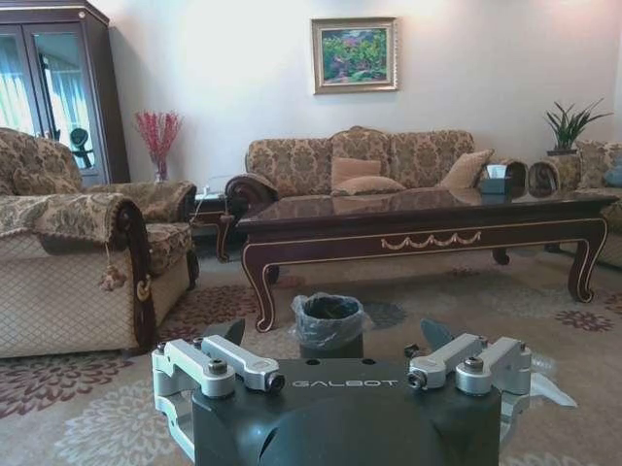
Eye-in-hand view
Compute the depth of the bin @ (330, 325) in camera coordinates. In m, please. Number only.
1.17
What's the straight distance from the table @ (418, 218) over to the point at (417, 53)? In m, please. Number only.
2.60
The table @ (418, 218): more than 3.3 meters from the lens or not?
no
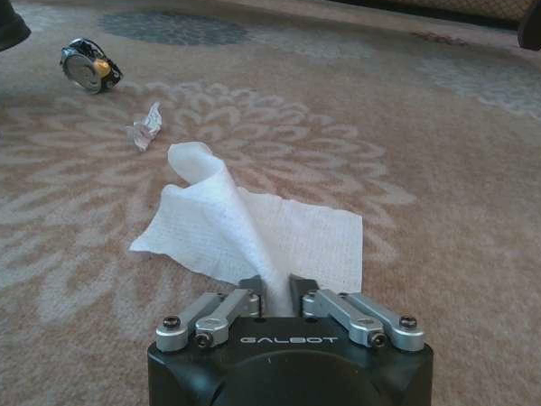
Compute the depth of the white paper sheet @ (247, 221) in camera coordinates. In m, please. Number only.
0.24
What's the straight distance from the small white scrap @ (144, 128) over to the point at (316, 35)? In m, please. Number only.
0.77
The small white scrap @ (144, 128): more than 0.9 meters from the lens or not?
no
